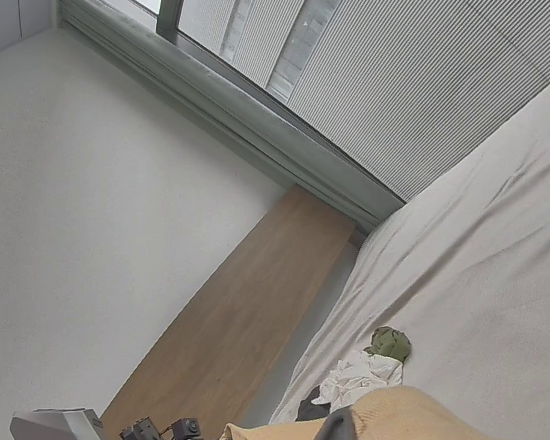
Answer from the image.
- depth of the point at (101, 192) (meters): 1.38
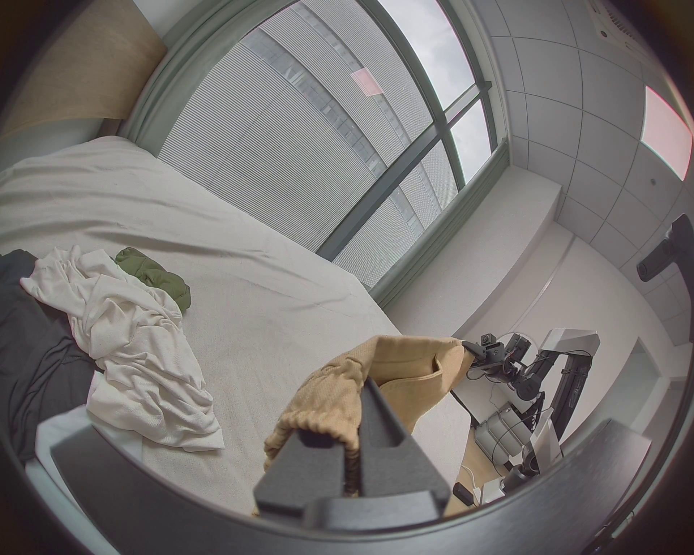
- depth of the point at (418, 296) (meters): 2.09
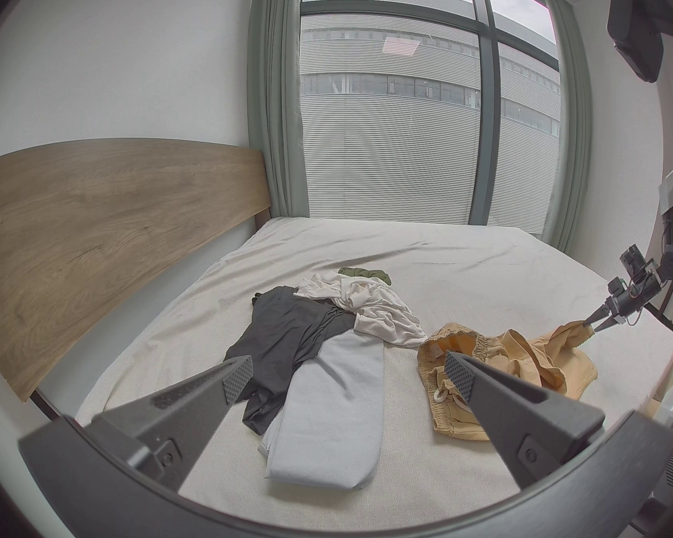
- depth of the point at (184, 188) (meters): 0.59
